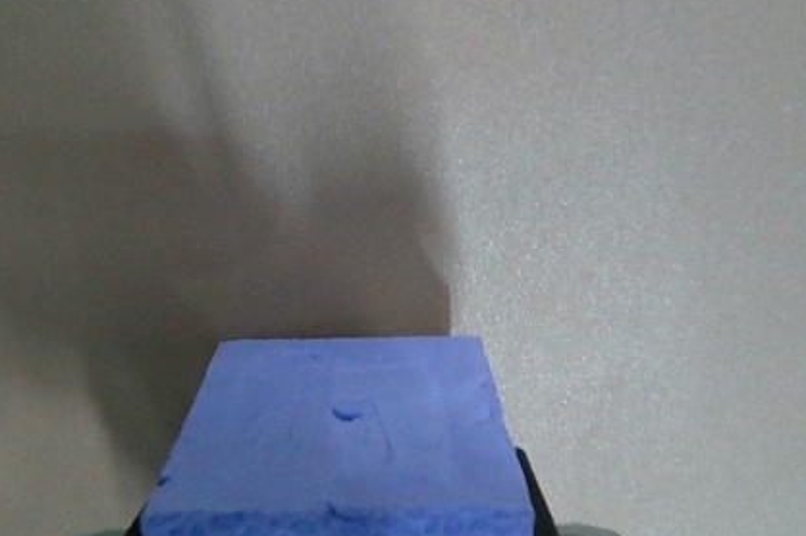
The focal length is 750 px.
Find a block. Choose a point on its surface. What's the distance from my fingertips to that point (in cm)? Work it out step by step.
Where the fingertips would meet: pixel (352, 477), depth ~ 16.4 cm
Block: pixel (340, 515), depth ~ 10.7 cm
Forward = object depth - fingertip depth = 10.7 - 16.4 = -5.7 cm
Right of the fingertips ~ 0.2 cm
Down from the fingertips ~ -1.5 cm
Distance = sqrt(forward**2 + right**2 + down**2) = sqrt((-5.7)**2 + 0.2**2 + (-1.5)**2) = 5.9 cm
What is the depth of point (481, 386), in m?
0.144
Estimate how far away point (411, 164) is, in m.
0.172
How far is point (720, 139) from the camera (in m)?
0.178
